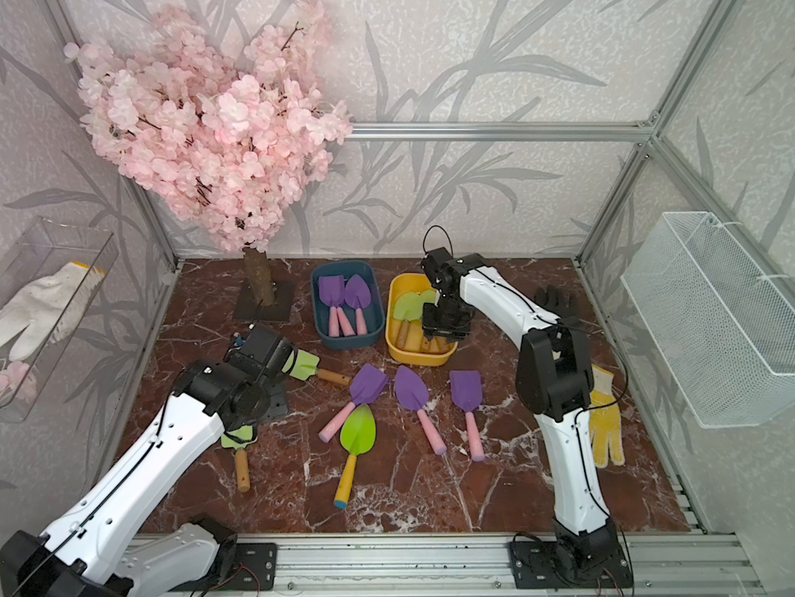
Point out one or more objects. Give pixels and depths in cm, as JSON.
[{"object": "purple pointed shovel", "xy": [357, 291], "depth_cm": 113.5}, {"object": "purple shovel pink handle", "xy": [331, 289], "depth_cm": 113.4}, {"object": "purple square shovel", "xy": [335, 302], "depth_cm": 111.6}]
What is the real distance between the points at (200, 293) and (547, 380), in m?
0.89
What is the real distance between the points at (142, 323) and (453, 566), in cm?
91.7
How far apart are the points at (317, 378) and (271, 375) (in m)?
0.40
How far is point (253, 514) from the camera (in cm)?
81.0
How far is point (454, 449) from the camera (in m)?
0.89
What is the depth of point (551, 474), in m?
0.67
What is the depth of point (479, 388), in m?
0.95
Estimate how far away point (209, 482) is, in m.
0.85
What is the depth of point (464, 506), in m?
0.82
